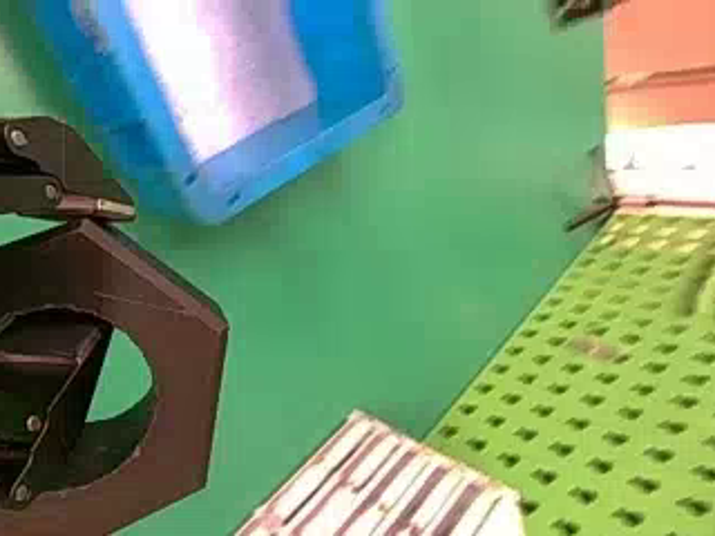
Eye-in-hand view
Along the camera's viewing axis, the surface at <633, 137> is 98.9cm out.
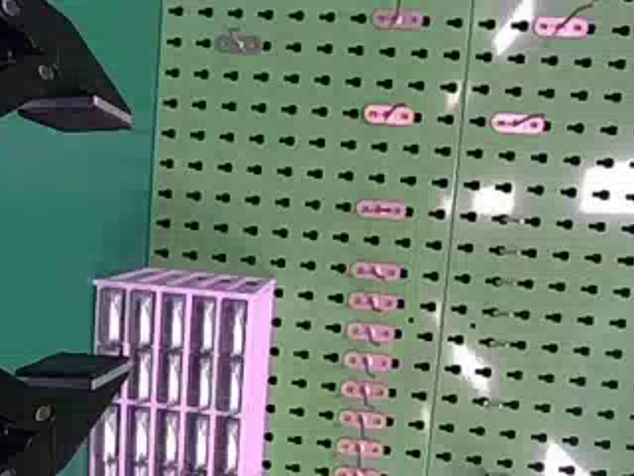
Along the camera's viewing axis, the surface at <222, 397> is 57.3cm out.
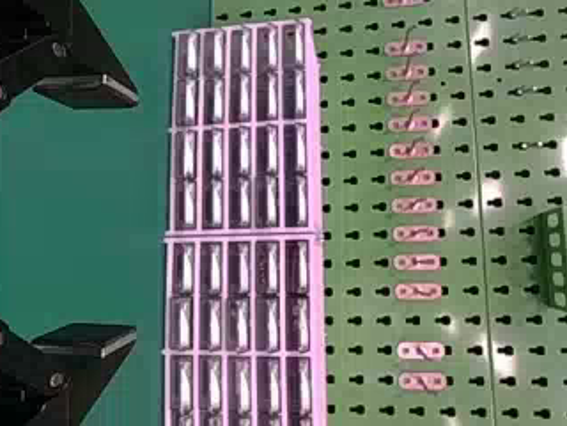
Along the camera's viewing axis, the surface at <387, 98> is 70.1cm out.
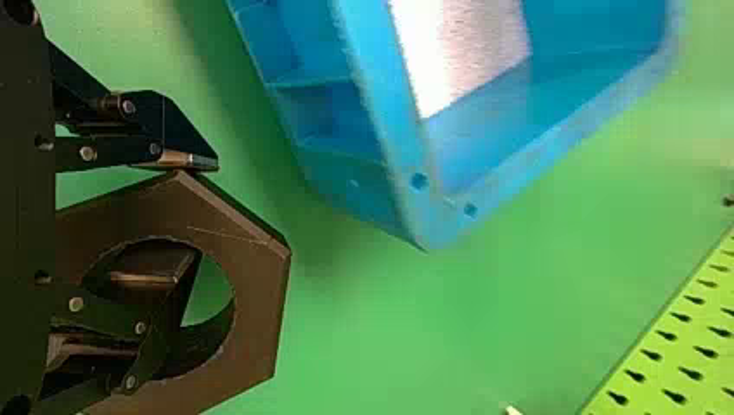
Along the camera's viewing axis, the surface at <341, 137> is 17.9cm out.
